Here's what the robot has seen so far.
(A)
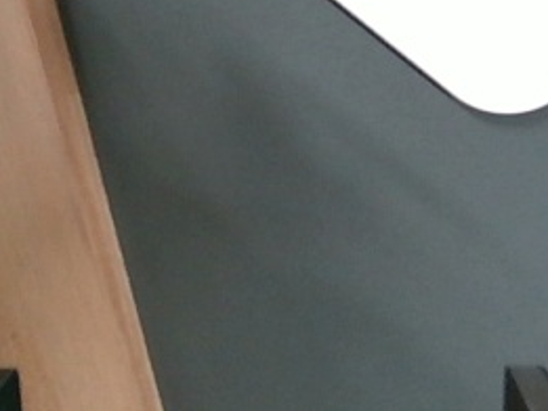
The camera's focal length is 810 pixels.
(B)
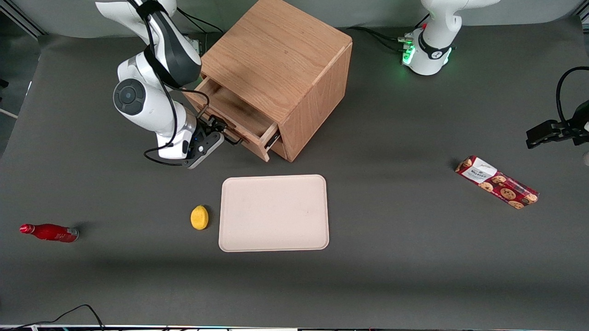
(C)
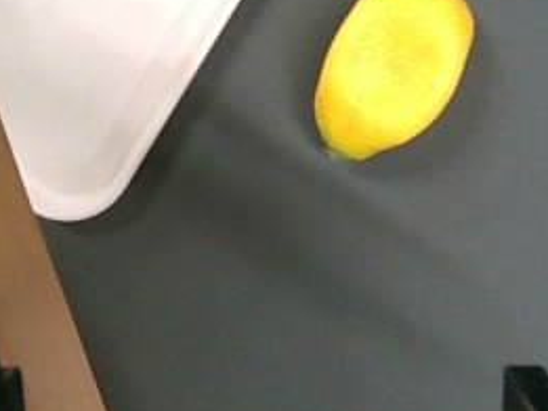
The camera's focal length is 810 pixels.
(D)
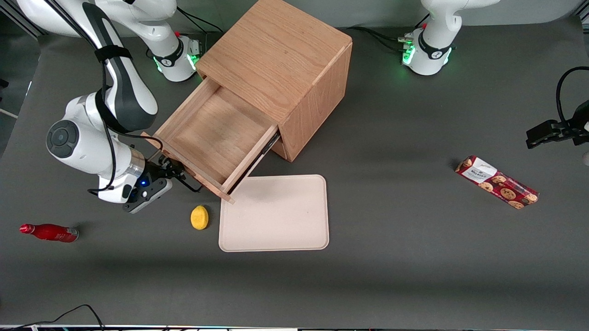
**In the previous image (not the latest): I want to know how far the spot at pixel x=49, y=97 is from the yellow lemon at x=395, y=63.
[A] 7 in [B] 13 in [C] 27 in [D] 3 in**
[A] 7 in

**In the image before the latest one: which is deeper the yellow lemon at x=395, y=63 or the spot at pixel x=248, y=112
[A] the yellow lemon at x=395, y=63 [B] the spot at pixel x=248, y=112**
[B] the spot at pixel x=248, y=112

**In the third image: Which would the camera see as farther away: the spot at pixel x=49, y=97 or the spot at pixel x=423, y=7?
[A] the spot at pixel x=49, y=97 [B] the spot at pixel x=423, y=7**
[A] the spot at pixel x=49, y=97

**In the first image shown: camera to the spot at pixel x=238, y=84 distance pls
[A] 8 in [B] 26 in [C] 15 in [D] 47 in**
[C] 15 in

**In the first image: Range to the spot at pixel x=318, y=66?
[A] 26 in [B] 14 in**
[B] 14 in

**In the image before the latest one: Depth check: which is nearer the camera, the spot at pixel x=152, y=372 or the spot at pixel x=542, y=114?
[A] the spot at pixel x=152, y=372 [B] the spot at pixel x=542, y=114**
[B] the spot at pixel x=542, y=114

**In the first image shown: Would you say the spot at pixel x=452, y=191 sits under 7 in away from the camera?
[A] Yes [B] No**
[B] No

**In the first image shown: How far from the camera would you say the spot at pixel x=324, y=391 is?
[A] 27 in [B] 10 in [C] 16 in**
[C] 16 in

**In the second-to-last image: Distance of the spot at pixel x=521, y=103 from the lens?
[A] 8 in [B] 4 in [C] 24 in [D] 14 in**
[D] 14 in

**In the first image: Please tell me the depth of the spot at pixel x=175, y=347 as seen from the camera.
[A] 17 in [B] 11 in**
[A] 17 in

